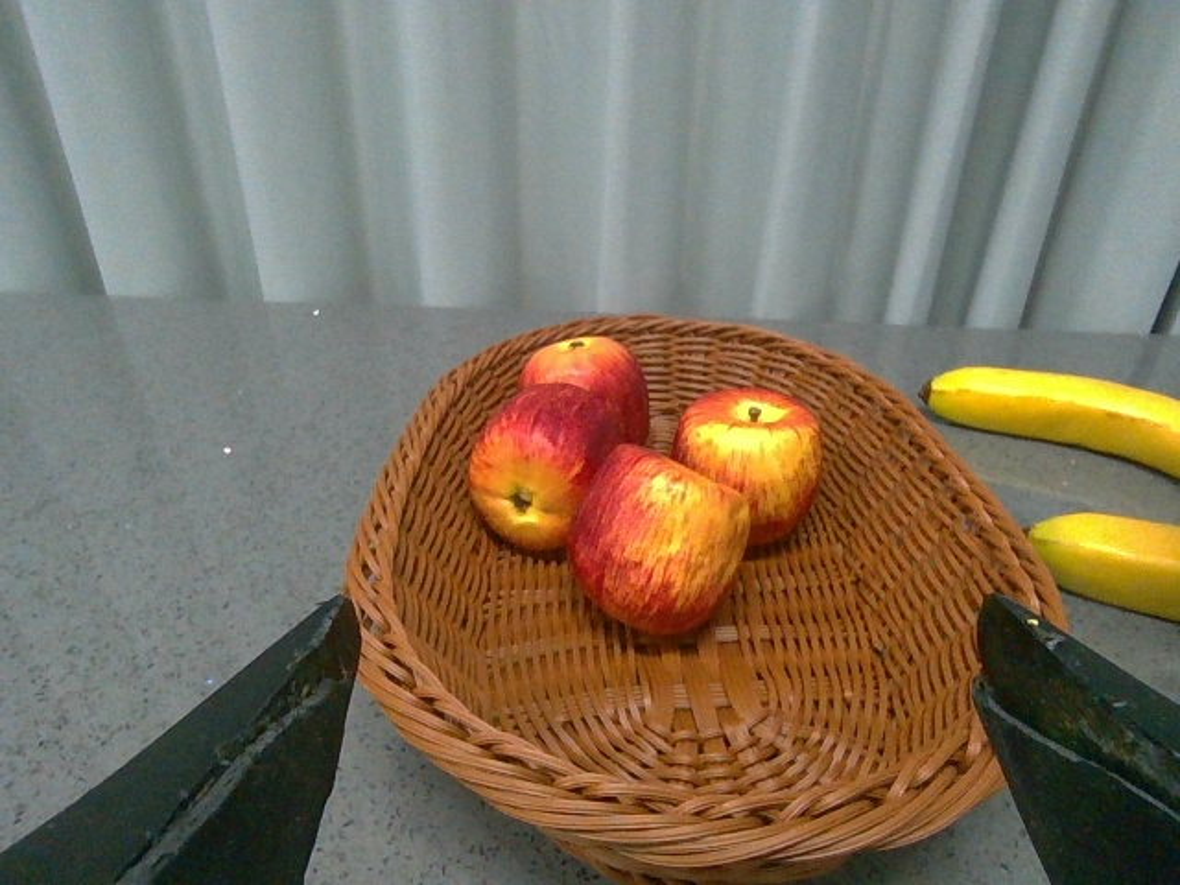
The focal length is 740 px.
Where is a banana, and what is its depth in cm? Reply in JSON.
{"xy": [1116, 561], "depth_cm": 32.1}
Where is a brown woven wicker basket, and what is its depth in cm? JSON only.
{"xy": [804, 736], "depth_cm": 24.9}
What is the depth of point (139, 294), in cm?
68.9
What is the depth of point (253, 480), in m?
0.410
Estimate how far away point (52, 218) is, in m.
0.666
